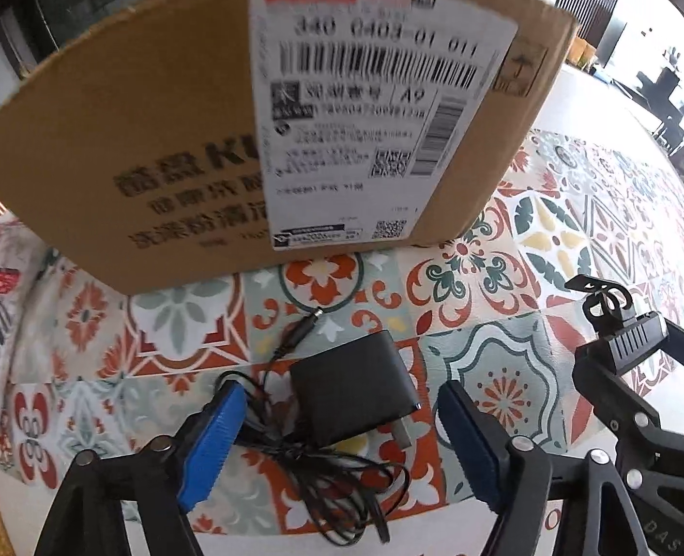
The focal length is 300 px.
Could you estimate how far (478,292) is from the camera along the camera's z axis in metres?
0.174

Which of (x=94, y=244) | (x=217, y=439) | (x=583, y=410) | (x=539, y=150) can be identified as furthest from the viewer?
(x=539, y=150)

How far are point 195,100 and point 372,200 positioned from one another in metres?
0.086

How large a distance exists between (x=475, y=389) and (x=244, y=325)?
13.9 cm

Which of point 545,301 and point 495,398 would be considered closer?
point 495,398

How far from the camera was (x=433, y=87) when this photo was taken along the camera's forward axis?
78 mm

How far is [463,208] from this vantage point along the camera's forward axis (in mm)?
147

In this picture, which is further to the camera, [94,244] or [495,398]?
[495,398]

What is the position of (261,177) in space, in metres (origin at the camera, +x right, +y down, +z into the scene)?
(-0.030, -0.038, 0.105)

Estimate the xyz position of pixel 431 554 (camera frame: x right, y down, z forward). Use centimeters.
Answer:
(5.2, 15.6, 10.9)

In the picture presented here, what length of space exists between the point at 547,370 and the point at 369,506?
0.452ft

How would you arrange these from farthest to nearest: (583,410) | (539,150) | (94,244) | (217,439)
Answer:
(539,150), (583,410), (94,244), (217,439)

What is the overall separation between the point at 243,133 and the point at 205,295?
117 mm

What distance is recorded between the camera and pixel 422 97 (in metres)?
0.082

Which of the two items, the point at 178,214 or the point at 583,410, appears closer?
the point at 178,214

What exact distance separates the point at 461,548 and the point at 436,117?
218 millimetres

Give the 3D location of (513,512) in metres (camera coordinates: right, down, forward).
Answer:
(0.036, 0.047, 0.039)

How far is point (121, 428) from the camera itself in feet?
0.443

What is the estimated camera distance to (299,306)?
6.67 inches

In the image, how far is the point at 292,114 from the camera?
0.271ft

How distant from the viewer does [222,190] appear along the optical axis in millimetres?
106

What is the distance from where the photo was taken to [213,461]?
7.0cm

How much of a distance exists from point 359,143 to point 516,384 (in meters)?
0.158
